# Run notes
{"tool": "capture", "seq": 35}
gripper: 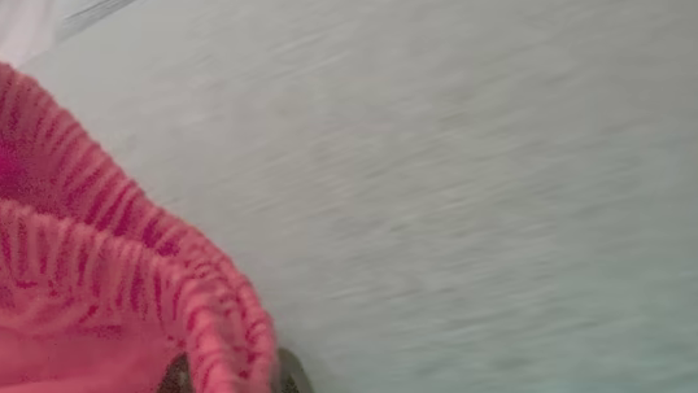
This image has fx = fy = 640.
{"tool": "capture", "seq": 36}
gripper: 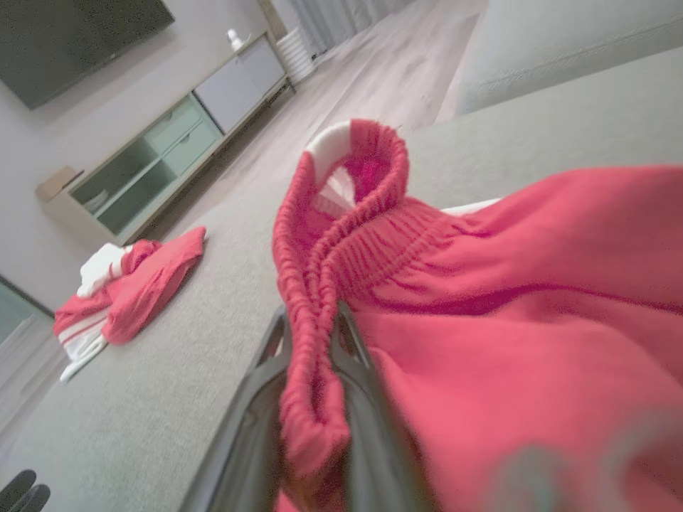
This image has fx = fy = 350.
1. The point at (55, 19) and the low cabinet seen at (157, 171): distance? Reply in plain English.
Close to 92.2 cm.
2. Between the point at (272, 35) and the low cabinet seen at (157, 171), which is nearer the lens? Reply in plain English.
The low cabinet seen at (157, 171) is in front.
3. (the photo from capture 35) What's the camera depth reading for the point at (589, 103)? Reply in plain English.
Approximately 13.3 cm.
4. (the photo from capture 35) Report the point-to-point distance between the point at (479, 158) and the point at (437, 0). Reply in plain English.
About 6.3 cm apart.
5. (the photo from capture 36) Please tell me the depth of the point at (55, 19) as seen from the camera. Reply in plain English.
Approximately 176.5 cm.
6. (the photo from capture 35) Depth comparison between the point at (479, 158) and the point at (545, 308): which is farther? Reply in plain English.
I think the point at (479, 158).
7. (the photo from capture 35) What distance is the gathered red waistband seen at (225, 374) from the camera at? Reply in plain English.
8.5 cm or so.
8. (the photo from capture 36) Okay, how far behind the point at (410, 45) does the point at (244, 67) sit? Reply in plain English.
Something like 32.7 cm.
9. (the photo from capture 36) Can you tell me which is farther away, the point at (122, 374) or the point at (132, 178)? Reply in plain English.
I think the point at (132, 178).
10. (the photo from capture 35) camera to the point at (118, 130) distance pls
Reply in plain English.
19.3 cm.
